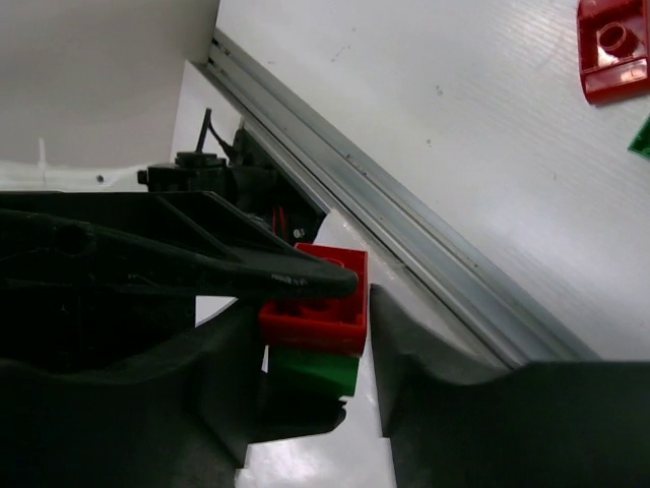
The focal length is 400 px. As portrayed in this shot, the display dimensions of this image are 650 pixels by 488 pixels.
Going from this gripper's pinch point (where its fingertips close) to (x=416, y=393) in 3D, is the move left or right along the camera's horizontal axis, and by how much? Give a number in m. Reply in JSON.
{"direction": "right", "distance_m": 0.016}

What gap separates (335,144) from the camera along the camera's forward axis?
415mm

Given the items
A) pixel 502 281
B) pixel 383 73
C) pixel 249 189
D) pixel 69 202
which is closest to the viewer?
pixel 69 202

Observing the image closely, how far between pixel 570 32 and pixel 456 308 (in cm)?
21.4

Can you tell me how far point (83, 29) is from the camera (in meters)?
0.530

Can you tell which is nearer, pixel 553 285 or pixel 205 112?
pixel 553 285

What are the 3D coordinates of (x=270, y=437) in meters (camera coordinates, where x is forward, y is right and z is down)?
(0.125, -0.020, 0.062)

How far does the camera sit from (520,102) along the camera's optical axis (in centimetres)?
27.2

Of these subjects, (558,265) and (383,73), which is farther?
(383,73)

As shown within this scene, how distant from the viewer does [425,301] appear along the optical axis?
0.353 m

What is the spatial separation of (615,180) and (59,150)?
710mm

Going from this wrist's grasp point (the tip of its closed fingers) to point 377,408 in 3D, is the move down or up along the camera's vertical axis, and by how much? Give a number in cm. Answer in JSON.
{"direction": "down", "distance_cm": 2.2}

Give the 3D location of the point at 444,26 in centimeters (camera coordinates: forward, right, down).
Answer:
(30.6, 8.5, -16.6)

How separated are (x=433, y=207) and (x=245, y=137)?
0.979 ft

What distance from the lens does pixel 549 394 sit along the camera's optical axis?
0.106 feet

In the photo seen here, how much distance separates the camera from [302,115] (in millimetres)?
449

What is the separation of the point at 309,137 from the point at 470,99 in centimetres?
19.7

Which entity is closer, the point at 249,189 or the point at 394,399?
the point at 394,399

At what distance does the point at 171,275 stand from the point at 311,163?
0.348 metres

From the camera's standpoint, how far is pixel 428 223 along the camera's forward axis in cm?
34.5

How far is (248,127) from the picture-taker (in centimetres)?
52.4

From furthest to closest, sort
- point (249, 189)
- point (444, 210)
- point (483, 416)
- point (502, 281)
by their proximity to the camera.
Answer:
point (249, 189) > point (444, 210) > point (502, 281) > point (483, 416)

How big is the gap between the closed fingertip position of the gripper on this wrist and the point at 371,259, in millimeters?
240

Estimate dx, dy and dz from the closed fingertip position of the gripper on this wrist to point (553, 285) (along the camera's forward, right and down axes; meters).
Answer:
(0.123, 0.156, 0.011)

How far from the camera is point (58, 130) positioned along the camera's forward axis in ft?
1.940

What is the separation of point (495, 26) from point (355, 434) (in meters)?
0.419

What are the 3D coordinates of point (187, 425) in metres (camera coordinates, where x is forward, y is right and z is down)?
(0.063, -0.023, 0.029)
